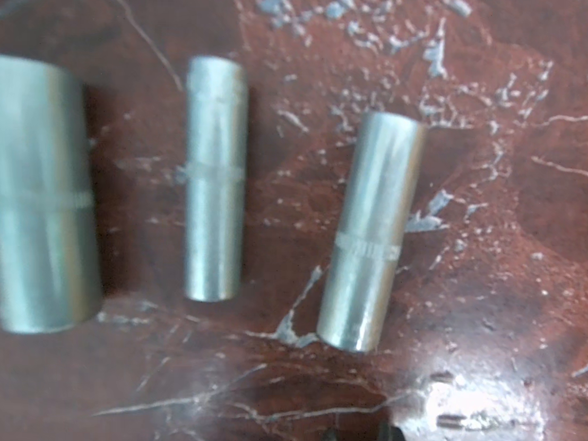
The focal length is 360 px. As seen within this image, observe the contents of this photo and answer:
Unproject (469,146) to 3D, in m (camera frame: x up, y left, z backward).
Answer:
(0.017, -0.043, -0.081)

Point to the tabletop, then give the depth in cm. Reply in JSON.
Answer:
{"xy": [569, 253], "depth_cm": 8.2}

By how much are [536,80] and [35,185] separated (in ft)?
0.36

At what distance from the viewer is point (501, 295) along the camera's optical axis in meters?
0.09

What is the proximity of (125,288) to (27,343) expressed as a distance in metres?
0.03

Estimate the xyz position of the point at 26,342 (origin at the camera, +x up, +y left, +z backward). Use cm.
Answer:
(-2.8, 6.2, -9.8)

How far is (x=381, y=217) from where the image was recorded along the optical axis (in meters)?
0.07

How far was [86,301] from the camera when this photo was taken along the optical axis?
0.275 feet

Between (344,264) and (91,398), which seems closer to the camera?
(344,264)

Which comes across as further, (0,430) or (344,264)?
(0,430)

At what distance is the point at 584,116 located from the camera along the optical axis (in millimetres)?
77

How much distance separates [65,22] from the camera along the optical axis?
0.09m

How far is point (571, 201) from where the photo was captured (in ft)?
0.26

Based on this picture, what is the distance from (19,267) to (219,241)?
0.04 metres

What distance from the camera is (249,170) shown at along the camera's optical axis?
0.287 feet

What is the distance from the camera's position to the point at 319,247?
0.09 m

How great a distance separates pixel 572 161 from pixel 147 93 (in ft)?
0.33
